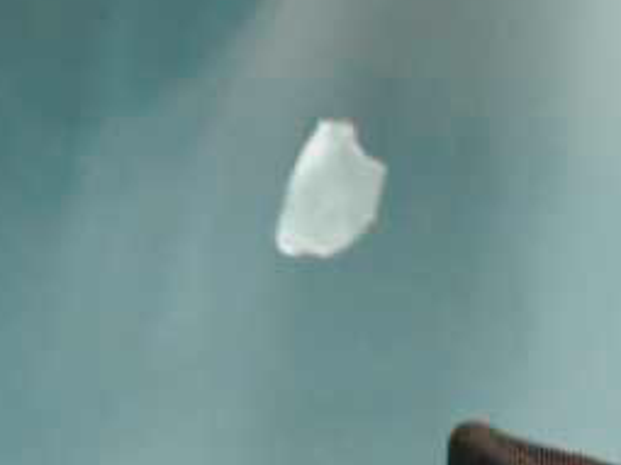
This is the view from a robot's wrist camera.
Sanity check: how long is the small pale scrap near (329, 188) really, in m? Tell me briefly. 0.018 meters end to end.
How far should the jaws open to grab the small pale scrap near (329, 188), in m? Tell me briefly. Probably around 0.012 meters.
How far away from the viewer does the small pale scrap near (329, 188) sit, in m? Tell me briefly. Depth: 0.200 meters.
